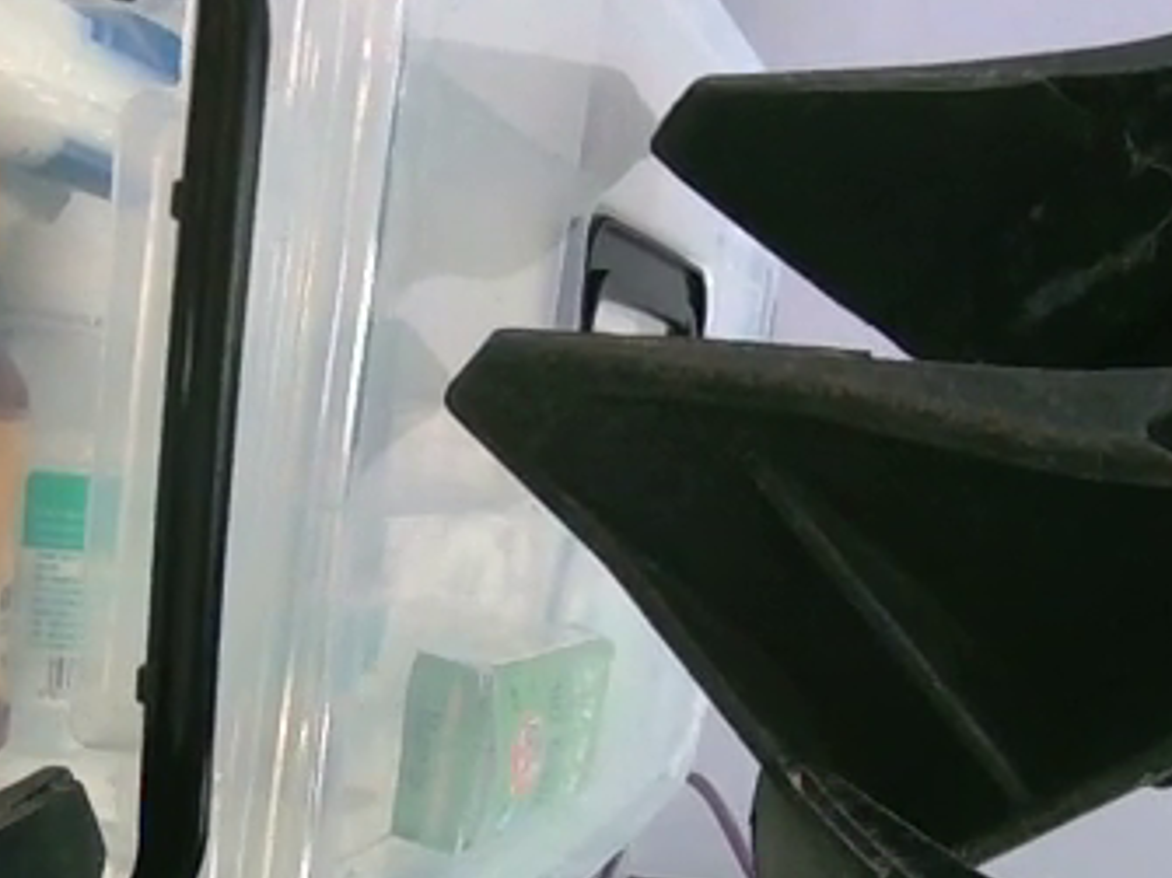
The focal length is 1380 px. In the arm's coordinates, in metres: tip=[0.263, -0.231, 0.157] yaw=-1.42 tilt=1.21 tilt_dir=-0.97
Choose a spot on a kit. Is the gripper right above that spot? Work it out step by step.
Kit: at (407, 292)
Going straight down, the gripper lands at: (284, 762)
Offset right in the image ≈ 0.026 m
Offset up in the image ≈ 0.048 m
Image right, in the arm's axes = (cos(yaw), sin(yaw)) = (cos(-1.42), sin(-1.42)) = (0.150, -0.989)
Image up, in the arm's axes = (-sin(yaw), cos(yaw)) = (0.989, 0.150)
Move = offset right × image right + offset up × image up = 0.026 × (0.150, -0.989) + 0.048 × (0.989, 0.150) = (0.051, -0.019) m
New position = tip + move = (0.263, -0.231) + (0.051, -0.019) = (0.314, -0.250) m
Length of the move = √(0.051² + (-0.019)²) = 0.054 m
Lined up (within 0.02 m)? 0.054 ≥ 0.02, so no
